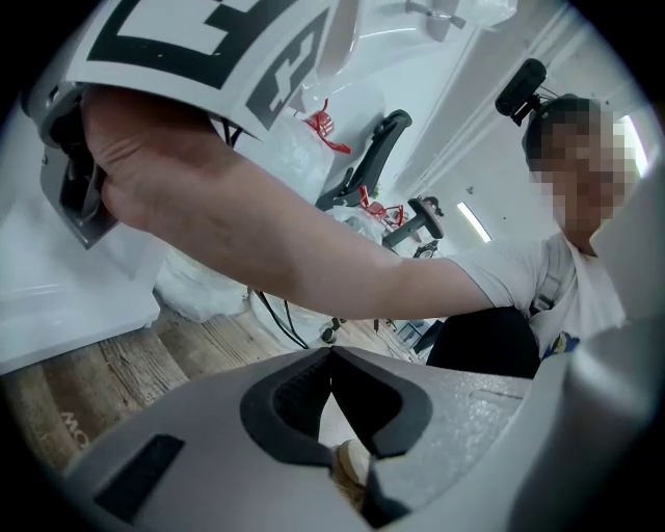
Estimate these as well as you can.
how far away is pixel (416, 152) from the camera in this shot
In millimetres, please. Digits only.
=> 2184
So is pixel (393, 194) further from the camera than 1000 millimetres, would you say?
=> Yes.
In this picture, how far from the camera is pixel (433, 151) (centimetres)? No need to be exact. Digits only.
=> 200
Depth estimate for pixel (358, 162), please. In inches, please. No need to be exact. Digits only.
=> 39
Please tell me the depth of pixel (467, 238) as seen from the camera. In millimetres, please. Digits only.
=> 2739
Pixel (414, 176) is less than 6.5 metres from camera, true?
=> Yes.
